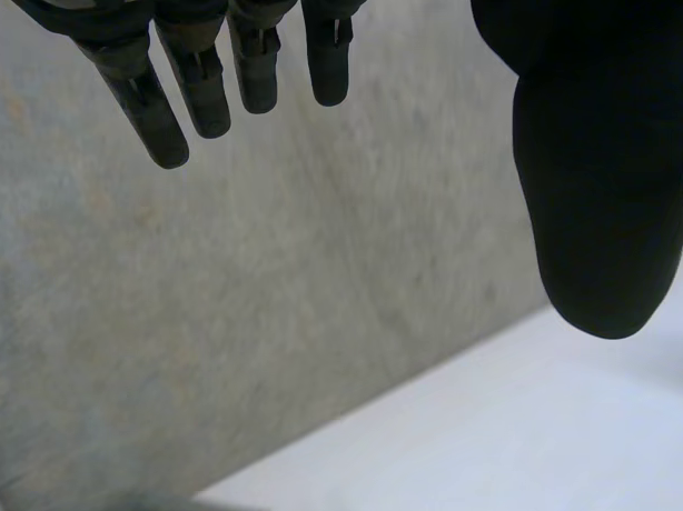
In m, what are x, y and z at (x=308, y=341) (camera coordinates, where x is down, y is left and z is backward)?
(0.135, 0.051, -0.678)

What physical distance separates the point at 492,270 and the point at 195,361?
1.676 feet

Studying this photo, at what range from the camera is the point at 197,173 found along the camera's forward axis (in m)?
0.639

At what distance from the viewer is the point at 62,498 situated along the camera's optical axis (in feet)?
1.927

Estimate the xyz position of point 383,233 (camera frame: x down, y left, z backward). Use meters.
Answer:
(-0.035, -0.068, -0.712)

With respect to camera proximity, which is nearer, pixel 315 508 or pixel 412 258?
pixel 315 508

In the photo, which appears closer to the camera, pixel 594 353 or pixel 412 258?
pixel 594 353

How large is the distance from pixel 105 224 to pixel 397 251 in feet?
1.436

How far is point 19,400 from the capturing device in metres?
0.576

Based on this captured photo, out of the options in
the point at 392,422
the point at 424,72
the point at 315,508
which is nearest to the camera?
the point at 315,508

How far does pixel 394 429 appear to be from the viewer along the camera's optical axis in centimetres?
58.0

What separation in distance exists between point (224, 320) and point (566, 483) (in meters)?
0.471

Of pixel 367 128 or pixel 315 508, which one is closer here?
pixel 315 508

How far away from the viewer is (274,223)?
66.7 centimetres

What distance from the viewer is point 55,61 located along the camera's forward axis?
0.593 meters

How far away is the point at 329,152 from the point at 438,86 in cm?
22.7

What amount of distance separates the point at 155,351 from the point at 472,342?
51.0 centimetres

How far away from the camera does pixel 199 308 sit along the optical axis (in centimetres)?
63.7

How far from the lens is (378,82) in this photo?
71.3cm

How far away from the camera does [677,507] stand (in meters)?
0.312

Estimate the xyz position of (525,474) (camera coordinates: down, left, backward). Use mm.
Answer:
(205, -171, -399)

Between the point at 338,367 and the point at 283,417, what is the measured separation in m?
0.114

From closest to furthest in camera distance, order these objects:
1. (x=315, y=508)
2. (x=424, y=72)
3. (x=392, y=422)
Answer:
(x=315, y=508) → (x=392, y=422) → (x=424, y=72)
